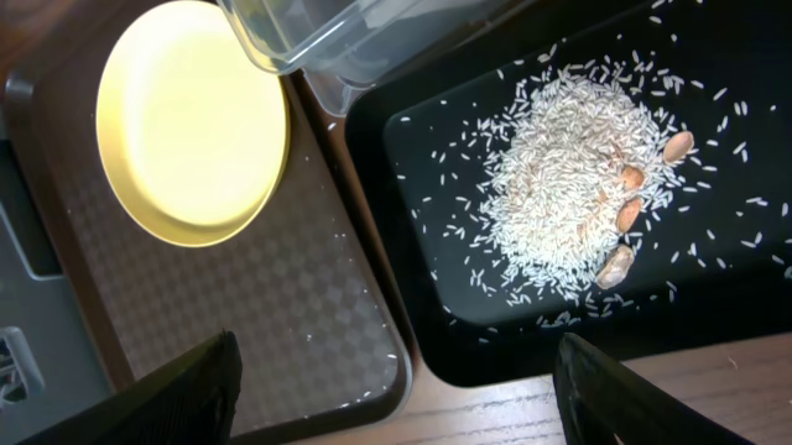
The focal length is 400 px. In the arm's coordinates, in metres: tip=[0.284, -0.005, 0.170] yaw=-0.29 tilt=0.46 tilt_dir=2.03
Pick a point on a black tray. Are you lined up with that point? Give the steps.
Black tray: at (485, 344)
Going straight down, the gripper lands at: (481, 248)
Error right in the picture ≈ 0.005 m
Error up in the picture ≈ -0.065 m
Picture right, in the arm's axes = (cos(yaw), sin(yaw)) = (cos(-0.29), sin(-0.29)) = (0.958, -0.286)
Picture up, in the arm's axes = (-sin(yaw), cos(yaw)) = (0.286, 0.958)
Move = error right · picture right + error up · picture up = 0.005 · (0.958, -0.286) + (-0.065) · (0.286, 0.958) = (-0.014, -0.064) m
Target = tip + move = (0.284, -0.005) + (-0.014, -0.064) = (0.270, -0.069) m
Distance to move = √((-0.014)² + (-0.064)²) = 0.066 m
Lined up (within 0.02 m)? 0.066 ≥ 0.02, so no
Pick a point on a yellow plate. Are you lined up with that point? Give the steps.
Yellow plate: at (193, 115)
Going straight down, the gripper lands at: (481, 248)
Error right in the picture ≈ -0.229 m
Error up in the picture ≈ 0.096 m
Picture right, in the arm's axes = (cos(yaw), sin(yaw)) = (cos(-0.29), sin(-0.29)) = (0.958, -0.286)
Picture up, in the arm's axes = (-sin(yaw), cos(yaw)) = (0.286, 0.958)
Move = error right · picture right + error up · picture up = -0.229 · (0.958, -0.286) + 0.096 · (0.286, 0.958) = (-0.192, 0.157) m
Target = tip + move = (0.284, -0.005) + (-0.192, 0.157) = (0.092, 0.152) m
Distance to move = √((-0.192)² + 0.157²) = 0.248 m
Lined up (within 0.02 m)? 0.248 ≥ 0.02, so no
